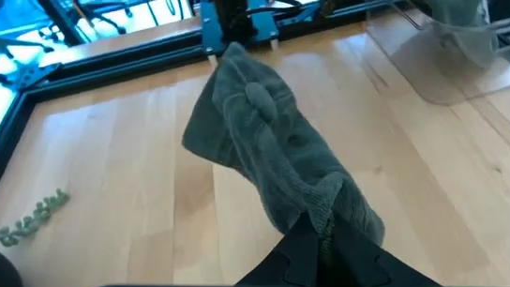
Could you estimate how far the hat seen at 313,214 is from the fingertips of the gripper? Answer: 0.5 inches.
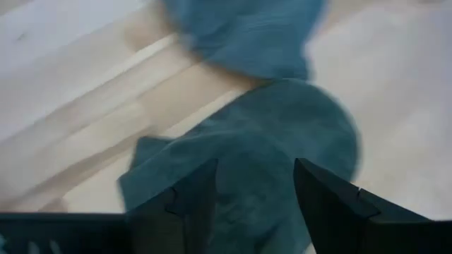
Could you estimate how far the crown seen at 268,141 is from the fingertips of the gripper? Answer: 3.7 inches.
